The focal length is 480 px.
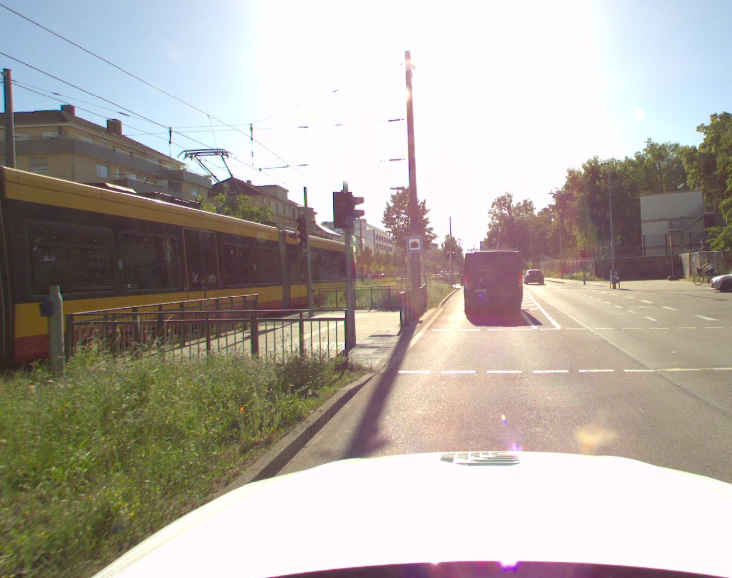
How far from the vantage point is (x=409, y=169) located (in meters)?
18.2

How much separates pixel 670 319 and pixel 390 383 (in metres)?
10.1

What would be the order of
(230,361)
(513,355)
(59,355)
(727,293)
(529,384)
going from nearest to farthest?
(529,384)
(230,361)
(513,355)
(59,355)
(727,293)

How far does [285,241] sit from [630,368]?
48.2 feet

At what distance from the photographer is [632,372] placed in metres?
6.54

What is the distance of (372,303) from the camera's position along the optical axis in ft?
66.6

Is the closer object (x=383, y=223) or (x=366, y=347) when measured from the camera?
(x=366, y=347)

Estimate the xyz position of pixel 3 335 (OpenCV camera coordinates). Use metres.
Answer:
(-5.15, 0.64, 8.58)

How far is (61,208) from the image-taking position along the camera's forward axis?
9654 mm

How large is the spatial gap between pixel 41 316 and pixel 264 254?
1014 centimetres

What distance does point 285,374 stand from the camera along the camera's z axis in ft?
19.2

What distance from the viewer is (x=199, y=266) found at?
13.8m

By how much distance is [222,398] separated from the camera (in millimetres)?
4984

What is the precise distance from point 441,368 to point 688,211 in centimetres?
4841

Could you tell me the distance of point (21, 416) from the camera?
220 inches

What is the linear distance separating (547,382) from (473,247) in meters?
10.0

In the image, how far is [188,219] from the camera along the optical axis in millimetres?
13330

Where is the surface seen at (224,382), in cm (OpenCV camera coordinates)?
(-148, 102, 592)

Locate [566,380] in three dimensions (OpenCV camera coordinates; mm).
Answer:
(2758, 1258, 6240)

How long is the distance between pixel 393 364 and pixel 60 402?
426cm

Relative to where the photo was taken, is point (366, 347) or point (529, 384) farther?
point (366, 347)

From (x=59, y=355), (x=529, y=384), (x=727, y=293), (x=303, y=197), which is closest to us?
(x=529, y=384)

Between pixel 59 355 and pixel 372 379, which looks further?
pixel 59 355
